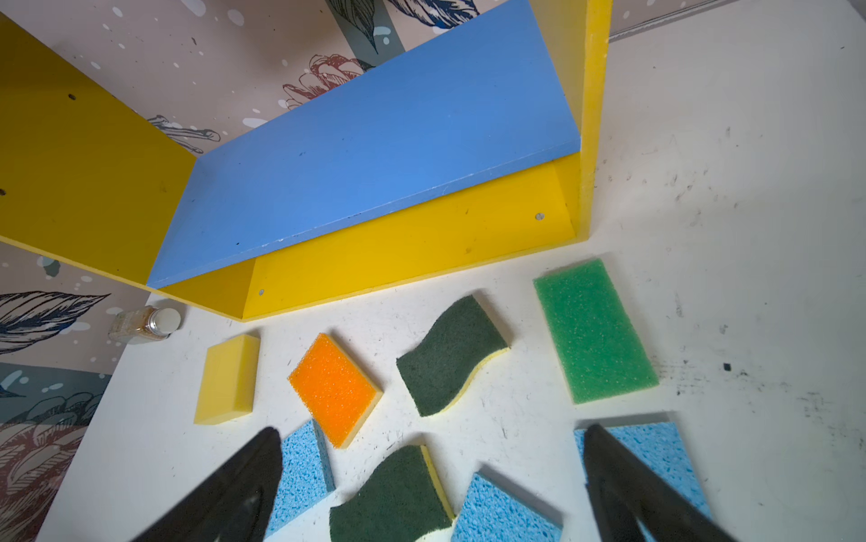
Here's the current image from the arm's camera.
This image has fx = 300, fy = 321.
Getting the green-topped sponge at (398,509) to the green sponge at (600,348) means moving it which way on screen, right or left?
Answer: Right
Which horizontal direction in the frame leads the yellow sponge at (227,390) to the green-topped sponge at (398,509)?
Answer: Right
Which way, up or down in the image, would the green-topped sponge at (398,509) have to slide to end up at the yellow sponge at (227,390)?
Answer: Up
